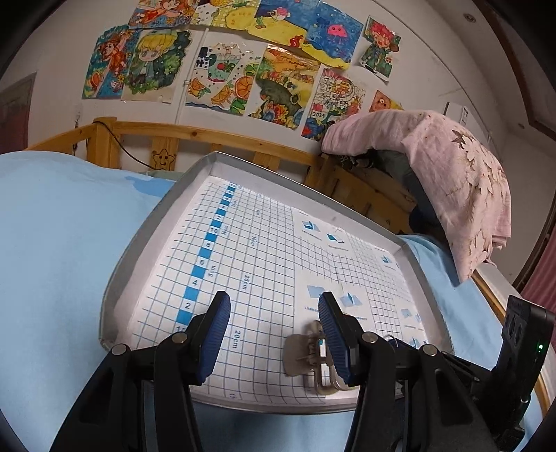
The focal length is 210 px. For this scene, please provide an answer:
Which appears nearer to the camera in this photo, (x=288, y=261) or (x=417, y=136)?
(x=288, y=261)

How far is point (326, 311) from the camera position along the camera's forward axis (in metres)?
0.100

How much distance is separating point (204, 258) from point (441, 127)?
617mm

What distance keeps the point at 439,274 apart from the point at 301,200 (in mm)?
302

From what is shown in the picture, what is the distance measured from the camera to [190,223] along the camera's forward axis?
0.624 ft

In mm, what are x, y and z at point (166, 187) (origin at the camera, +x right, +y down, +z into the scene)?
(-122, -62, 214)

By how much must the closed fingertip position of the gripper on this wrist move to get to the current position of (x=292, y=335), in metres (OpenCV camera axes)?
(0.014, 0.037, 0.023)

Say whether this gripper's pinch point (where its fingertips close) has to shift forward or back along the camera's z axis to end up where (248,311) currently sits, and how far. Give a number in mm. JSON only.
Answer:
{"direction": "forward", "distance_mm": 23}

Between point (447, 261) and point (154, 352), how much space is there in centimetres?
48.7

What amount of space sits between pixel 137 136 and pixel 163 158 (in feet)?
0.550

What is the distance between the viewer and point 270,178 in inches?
10.74

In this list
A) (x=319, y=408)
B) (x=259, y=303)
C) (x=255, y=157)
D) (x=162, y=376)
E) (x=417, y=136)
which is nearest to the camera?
(x=162, y=376)

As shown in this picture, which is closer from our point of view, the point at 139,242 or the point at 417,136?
the point at 139,242

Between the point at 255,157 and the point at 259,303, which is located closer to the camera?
the point at 259,303

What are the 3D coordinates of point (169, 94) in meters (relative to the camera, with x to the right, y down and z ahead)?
(-0.437, -0.613, 0.650)

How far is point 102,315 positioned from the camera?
0.261 ft

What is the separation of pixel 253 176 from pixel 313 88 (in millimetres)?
814

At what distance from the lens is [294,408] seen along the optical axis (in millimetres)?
92

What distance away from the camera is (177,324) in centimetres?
12.4

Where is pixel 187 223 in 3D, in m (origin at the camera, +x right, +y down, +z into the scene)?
(-0.082, -0.017, 0.187)

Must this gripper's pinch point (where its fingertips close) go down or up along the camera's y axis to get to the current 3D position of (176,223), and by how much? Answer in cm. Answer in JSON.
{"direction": "up", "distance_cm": 5.2}

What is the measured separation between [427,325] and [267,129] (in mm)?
911

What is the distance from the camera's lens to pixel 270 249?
0.211m

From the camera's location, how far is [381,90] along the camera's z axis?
2.652ft

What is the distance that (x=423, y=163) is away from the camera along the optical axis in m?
0.411

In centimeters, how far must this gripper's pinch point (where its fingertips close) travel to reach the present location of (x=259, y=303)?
3.6

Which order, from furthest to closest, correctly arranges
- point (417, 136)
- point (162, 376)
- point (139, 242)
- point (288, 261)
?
point (417, 136) > point (288, 261) > point (139, 242) > point (162, 376)
